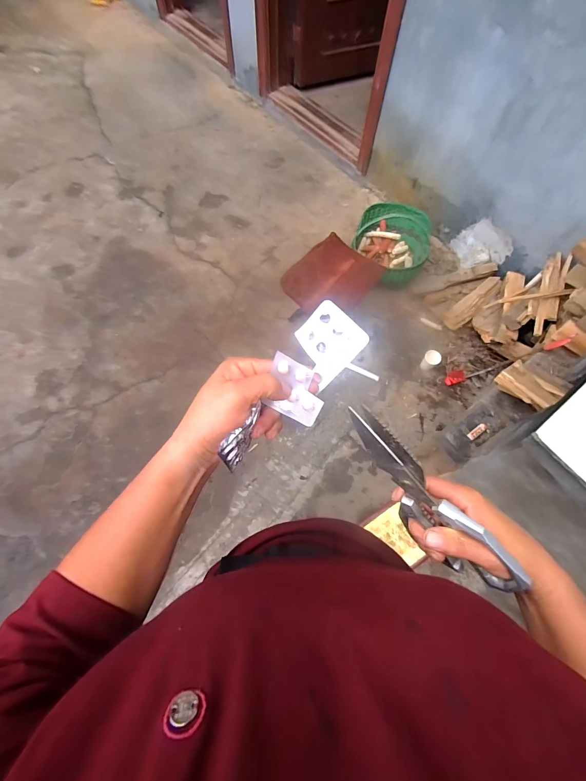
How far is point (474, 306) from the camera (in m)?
1.52
